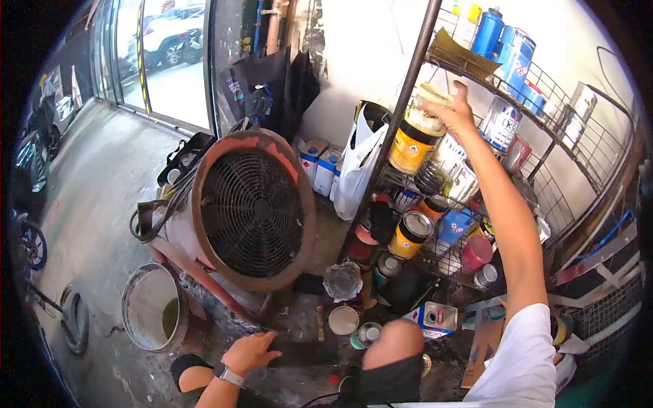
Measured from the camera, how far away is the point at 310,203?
777mm

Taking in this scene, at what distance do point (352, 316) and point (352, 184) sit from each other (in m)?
0.534

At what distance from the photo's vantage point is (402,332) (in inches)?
16.71

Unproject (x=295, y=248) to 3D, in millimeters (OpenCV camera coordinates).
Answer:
(-126, 123, 691)

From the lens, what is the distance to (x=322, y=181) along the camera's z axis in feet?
3.718

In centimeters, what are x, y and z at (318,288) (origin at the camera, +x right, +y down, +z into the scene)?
(-6.2, 34.2, 88.5)

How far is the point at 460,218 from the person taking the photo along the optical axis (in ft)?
2.051

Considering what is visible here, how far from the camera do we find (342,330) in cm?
75.1

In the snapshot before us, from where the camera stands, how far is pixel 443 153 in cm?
44.0

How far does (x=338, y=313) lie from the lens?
0.753 m

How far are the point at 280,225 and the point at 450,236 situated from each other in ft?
2.009

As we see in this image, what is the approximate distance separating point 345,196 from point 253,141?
1.055 feet

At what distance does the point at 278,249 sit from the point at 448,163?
0.539m

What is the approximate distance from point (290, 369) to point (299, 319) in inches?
8.78

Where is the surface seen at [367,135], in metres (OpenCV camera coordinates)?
(0.088, -0.198, 0.511)

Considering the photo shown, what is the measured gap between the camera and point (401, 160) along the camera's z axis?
0.472m

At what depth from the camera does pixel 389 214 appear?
710 mm
